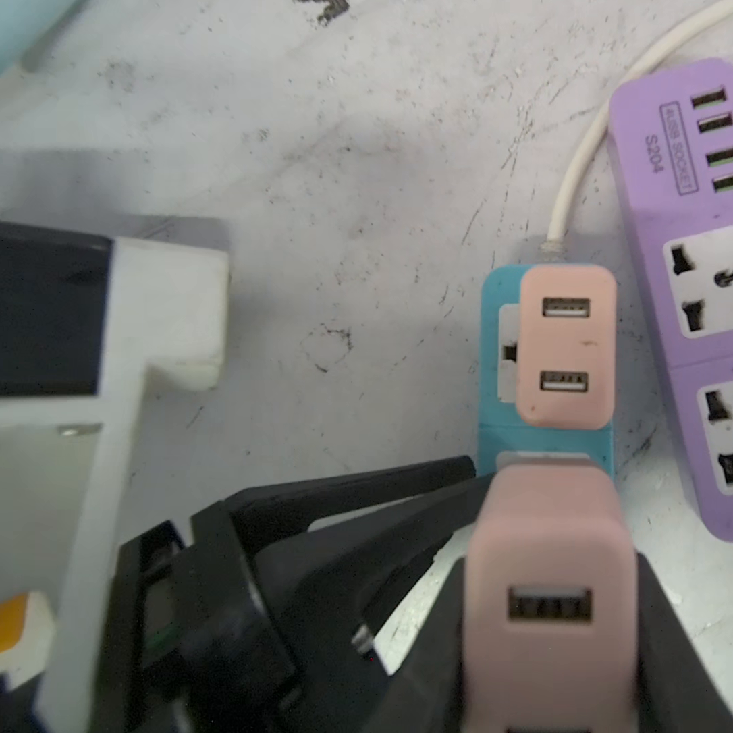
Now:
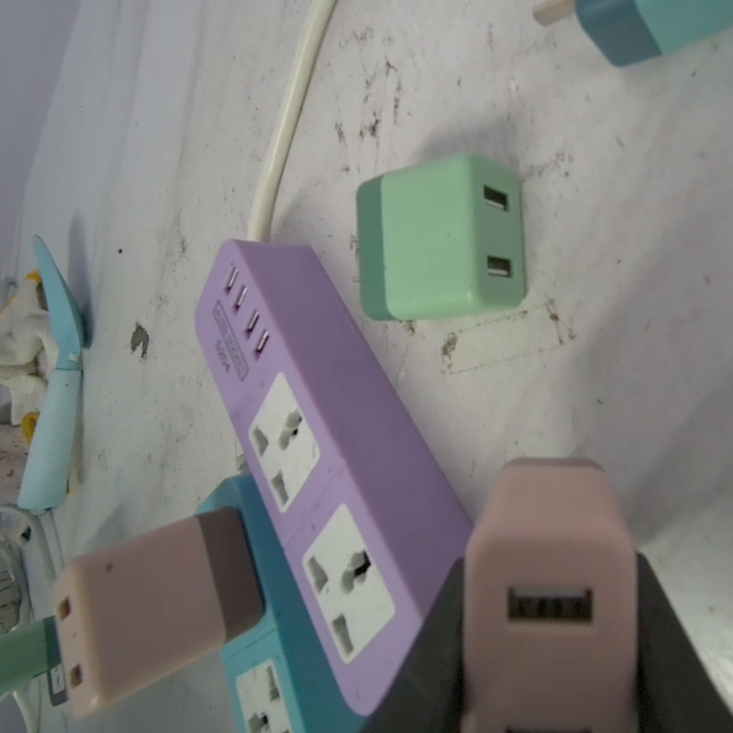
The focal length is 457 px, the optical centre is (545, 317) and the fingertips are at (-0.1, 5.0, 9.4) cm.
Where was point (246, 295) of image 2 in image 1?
[729, 126]
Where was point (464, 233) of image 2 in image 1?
out of view
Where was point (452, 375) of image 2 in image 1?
out of view
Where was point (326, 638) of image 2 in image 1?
[701, 463]
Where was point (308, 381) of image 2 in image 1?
out of view
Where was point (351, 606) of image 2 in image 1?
out of view
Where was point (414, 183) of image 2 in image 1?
out of view
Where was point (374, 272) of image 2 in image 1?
out of view
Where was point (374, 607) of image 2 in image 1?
out of view
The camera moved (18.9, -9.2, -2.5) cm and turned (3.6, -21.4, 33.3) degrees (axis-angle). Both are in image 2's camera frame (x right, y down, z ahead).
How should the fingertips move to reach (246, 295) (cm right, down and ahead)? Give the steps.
Match in image 1: (729, 126)
Lens distortion: small
Corrected for the turn = (729, 126) rotated by (-3.6, 21.4, -33.3) degrees = (784, -8)
Parallax in x = 784 − 246 = 538 px
Pixels from centre = 784 − 545 = 239 px
Depth = (focal length × move right − pixels from centre × move ahead) ÷ parallax = (457 × 18.9 − 239 × (-2.5)) ÷ 538 = (8637.3 − (-597.5)) ÷ 538 = 9234.8 ÷ 538 = 17.2 cm
Right of the camera = (x − centre x) × depth ÷ focal length = (246 − 545) × 17.2 ÷ 457 = -11.3 cm
Down from the camera = (y − centre y) × depth ÷ focal length = (295 − 317) × 17.2 ÷ 457 = -0.8 cm
From the fingertips = (right, down, depth) − fingertips = (-11.3, -0.8, 17.2) − (-0.1, 5.0, 9.4) = (-11.2, -5.8, 7.8) cm
Between the fingers? no
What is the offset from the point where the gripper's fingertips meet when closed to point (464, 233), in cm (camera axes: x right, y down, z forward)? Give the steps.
Match in image 1: out of view, so can't triangulate
Estimated depth ≈ 11.9 cm
Right of the camera = (x − centre x) × depth ÷ focal length = (464 − 545) × 11.9 ÷ 457 = -2.1 cm
Down from the camera = (y − centre y) × depth ÷ focal length = (233 − 317) × 11.9 ÷ 457 = -2.2 cm
From the fingertips = (right, down, depth) − fingertips = (-2.1, -2.2, 11.9) − (-0.1, 5.0, 9.4) = (-2.0, -7.2, 2.5) cm
Between the fingers? no
